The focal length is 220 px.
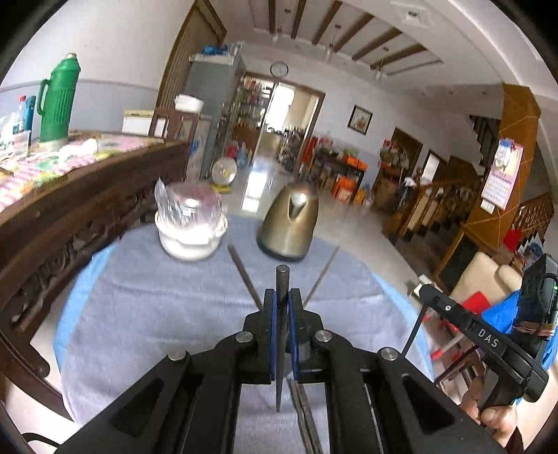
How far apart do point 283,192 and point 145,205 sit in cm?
44.5

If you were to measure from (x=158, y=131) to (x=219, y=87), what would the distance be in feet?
4.753

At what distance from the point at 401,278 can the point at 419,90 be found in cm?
368.0

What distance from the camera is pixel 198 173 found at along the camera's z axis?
95.37 inches

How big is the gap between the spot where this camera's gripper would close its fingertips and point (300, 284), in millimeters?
426

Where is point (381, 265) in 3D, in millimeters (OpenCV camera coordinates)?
(1132, 283, 2171)

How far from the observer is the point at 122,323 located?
28.1 centimetres

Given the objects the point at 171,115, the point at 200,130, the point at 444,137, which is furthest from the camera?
the point at 444,137

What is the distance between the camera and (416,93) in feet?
9.509

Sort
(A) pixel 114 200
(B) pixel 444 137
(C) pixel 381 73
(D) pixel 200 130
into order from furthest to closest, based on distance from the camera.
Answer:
(B) pixel 444 137, (C) pixel 381 73, (D) pixel 200 130, (A) pixel 114 200

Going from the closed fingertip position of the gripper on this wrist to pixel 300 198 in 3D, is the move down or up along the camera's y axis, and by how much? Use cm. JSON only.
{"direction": "up", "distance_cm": 14.3}

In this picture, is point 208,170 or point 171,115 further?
point 208,170

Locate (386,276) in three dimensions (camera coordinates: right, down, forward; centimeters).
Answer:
(111.4, 37.6, 199.2)

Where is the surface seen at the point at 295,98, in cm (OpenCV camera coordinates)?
(36.9, -303.2, 386.0)

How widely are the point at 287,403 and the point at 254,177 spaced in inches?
142.14

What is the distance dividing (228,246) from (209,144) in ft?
7.821

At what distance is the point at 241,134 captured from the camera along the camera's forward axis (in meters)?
4.070

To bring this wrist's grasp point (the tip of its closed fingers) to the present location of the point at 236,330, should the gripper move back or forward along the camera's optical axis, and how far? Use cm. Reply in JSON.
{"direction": "forward", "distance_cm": 23.9}

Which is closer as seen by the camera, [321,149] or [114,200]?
[114,200]

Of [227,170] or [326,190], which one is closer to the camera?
[227,170]

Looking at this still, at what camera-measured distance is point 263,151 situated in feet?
15.621

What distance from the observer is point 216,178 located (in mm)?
2479

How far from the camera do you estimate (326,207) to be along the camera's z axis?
332.3 cm

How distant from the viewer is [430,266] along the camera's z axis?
219.4cm

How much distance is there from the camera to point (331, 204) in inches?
141.59

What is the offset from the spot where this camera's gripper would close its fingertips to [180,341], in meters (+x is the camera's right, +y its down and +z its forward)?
(-0.167, 0.137, 0.177)

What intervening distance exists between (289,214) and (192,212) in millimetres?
251
